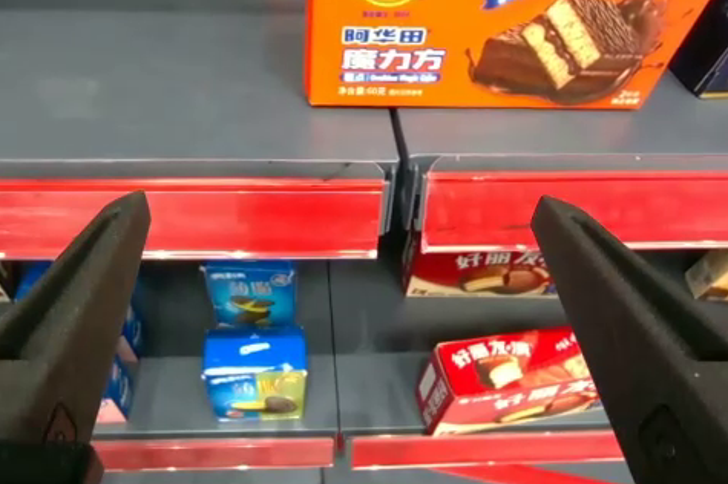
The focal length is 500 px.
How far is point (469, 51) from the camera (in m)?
0.241
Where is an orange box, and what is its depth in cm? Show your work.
Location: (495, 26)
Edges: (307, 29), (688, 29)
Apparent span = 688 - 307 = 381 px
True span ~ 17.9 cm
Distance from the camera = focal length * true span / apparent span = 500 * 17.9 / 381 = 23.5 cm
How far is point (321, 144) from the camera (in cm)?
24.8
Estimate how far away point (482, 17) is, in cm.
22.9
